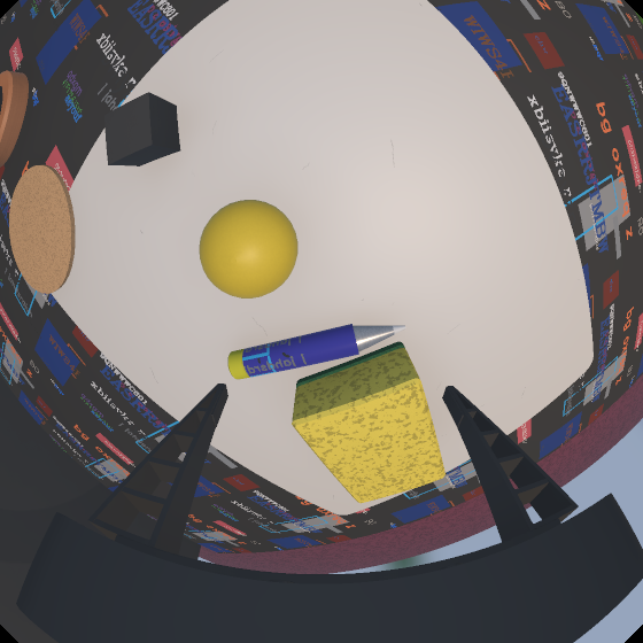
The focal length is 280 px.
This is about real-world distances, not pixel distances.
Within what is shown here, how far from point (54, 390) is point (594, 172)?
0.517 metres

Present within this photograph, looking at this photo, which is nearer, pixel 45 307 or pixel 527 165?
pixel 527 165

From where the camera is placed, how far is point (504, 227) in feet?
0.412

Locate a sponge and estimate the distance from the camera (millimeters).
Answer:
[370,424], 135 millimeters

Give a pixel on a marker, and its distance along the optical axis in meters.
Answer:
(307, 349), 0.141 meters

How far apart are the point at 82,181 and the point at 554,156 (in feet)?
0.959

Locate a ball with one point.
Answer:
(248, 248)

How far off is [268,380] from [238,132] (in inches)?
5.66

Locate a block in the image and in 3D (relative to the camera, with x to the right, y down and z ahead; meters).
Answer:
(141,131), at (-0.078, -0.083, 0.081)

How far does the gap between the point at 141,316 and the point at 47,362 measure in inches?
6.40

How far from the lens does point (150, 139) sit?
83 mm

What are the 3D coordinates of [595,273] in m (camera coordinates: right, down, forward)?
(0.211, -0.037, 0.134)

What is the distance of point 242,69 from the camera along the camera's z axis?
0.299 ft

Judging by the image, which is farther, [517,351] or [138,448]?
[138,448]

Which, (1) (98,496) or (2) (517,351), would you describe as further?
(1) (98,496)

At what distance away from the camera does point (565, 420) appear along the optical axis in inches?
8.13

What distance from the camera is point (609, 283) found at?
137 millimetres

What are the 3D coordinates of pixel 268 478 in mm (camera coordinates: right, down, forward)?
(-49, 145, 223)

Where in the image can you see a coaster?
(43,229)

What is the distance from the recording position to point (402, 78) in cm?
9.3

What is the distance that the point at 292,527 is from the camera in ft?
0.924

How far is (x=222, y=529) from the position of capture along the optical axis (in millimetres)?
301
